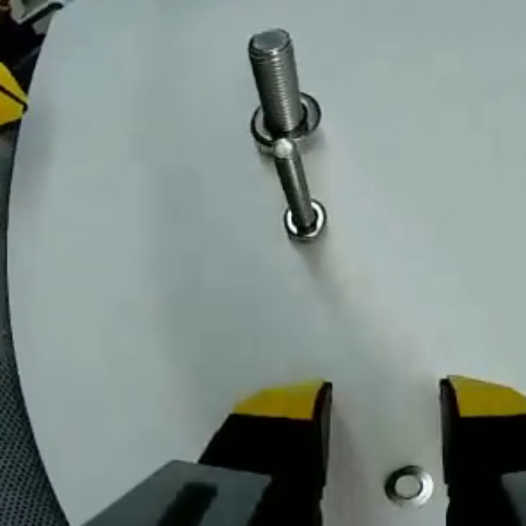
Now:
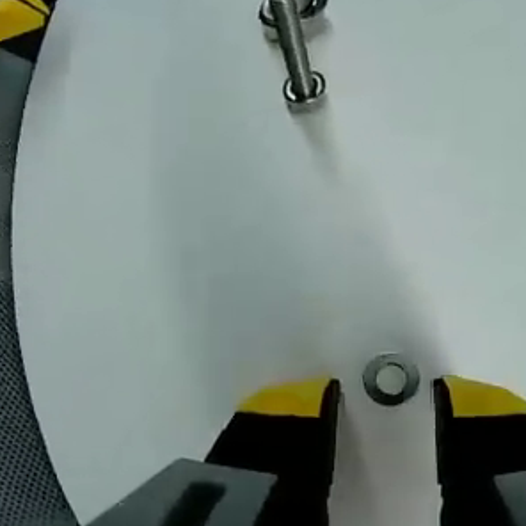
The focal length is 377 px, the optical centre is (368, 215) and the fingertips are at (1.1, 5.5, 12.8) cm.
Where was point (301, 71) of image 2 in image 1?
[301, 203]
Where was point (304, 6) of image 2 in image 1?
[299, 123]
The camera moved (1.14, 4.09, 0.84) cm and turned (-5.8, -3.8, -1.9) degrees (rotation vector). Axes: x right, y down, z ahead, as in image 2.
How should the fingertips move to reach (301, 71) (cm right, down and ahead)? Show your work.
Same point in image 1: (301, 203)
Lens distortion: too large to triangulate
Estimated depth ≈ 14.6 cm
Right of the camera ≈ -2.8 cm
Down from the camera ≈ -5.9 cm
Offset = (right, down, depth) - fingertips = (-2.8, -5.9, 14.6) - (1.1, 5.5, 12.8) = (-3.9, -11.4, 1.8) cm
Would the fingertips close on that exact spot? no
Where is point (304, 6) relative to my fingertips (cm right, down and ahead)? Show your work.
Same point in image 1: (299, 123)
Lens distortion: too large to triangulate
Estimated depth ≈ 16.9 cm
Right of the camera ≈ -3.3 cm
Down from the camera ≈ -10.7 cm
Offset = (right, down, depth) - fingertips = (-3.3, -10.7, 16.9) - (1.1, 5.5, 12.8) = (-4.4, -16.2, 4.1) cm
Would the fingertips close on that exact spot? no
